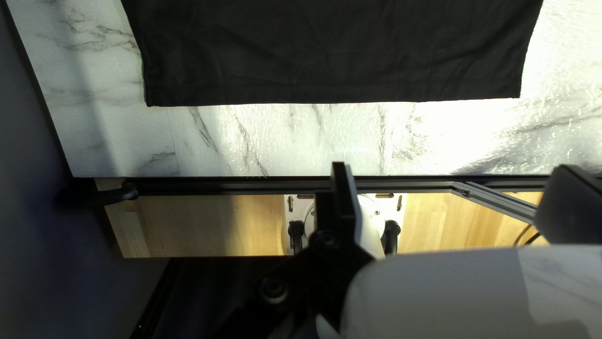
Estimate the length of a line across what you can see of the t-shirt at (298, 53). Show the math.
Real size ≈ 46.5 cm
Opposite edges: (141, 53), (525, 53)
Size in the image = 525 - 141 = 384 px
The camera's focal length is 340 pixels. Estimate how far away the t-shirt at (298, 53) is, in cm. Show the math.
Distance from the camera = focal length · real size / size in the image = 340 · 46.5 / 384 = 41.2 cm
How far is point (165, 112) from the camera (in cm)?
45.3
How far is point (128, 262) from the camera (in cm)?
67.1
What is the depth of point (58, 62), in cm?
41.9
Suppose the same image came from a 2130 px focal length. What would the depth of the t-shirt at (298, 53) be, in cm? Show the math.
Distance from the camera = focal length · real size / size in the image = 2130 · 46.5 / 384 = 257.9 cm
